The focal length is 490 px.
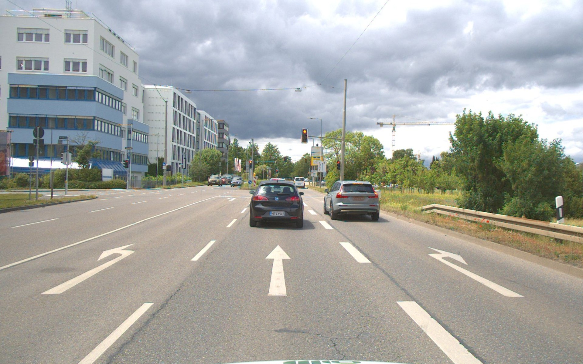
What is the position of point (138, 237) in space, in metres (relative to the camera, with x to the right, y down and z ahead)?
(-3.97, 1.42, 12.35)

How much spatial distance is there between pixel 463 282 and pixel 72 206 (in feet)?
71.8

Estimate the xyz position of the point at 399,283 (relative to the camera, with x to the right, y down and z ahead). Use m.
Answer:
(1.53, 1.48, 7.24)

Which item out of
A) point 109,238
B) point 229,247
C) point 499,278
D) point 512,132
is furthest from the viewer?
point 512,132

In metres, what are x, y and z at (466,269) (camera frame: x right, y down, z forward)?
(2.97, 1.50, 8.53)

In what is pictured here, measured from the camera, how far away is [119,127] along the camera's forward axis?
7330 centimetres

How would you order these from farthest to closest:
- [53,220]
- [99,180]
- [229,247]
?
[99,180], [53,220], [229,247]

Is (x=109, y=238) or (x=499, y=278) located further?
(x=109, y=238)

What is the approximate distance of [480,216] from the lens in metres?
14.3

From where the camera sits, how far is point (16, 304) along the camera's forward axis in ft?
19.4

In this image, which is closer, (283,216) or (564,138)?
(564,138)

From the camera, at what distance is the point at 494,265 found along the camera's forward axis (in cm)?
894

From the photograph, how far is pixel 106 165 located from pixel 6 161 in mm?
32795

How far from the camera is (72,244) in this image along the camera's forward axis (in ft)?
36.2

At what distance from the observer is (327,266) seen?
346 inches

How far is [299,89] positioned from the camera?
1624 inches

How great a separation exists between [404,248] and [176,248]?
5111 millimetres

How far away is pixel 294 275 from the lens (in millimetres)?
7825

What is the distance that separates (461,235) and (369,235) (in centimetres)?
248

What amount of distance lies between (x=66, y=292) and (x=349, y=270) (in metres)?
4.32

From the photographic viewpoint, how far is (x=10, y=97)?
6511cm

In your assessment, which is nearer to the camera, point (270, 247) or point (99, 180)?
point (270, 247)

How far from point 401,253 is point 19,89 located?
67.6 meters
